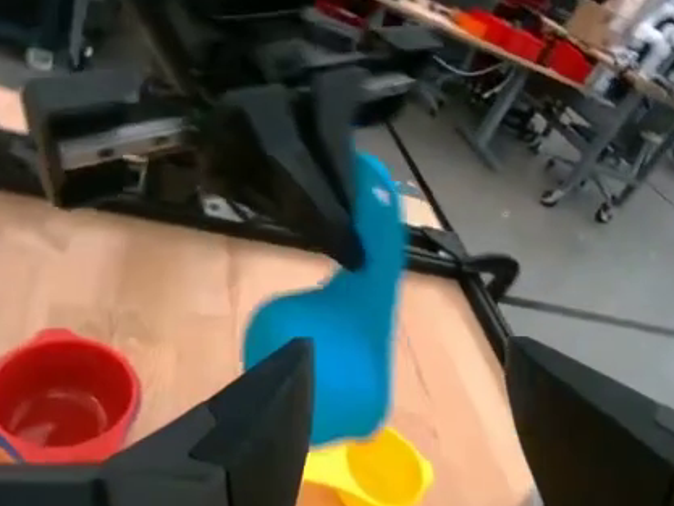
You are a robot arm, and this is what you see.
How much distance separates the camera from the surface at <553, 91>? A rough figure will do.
Around 143 inches.
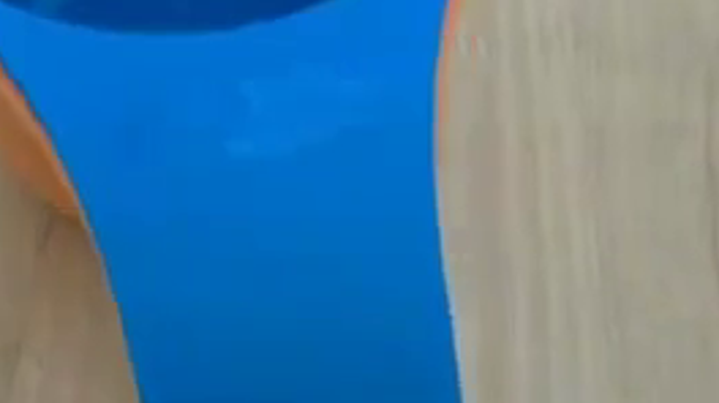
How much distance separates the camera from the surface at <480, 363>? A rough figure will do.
Around 5 inches.
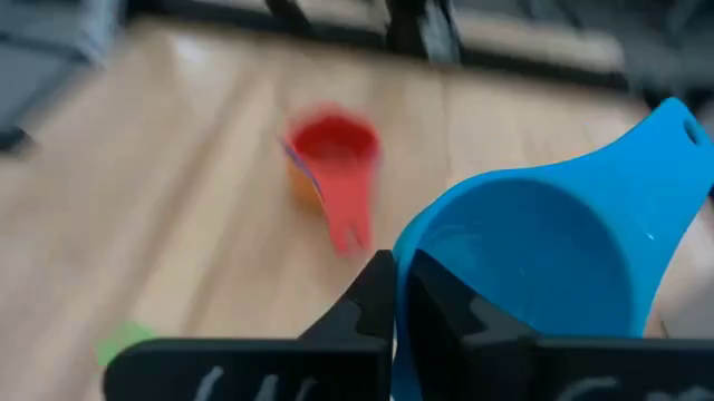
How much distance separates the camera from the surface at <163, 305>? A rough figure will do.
Around 10 inches.
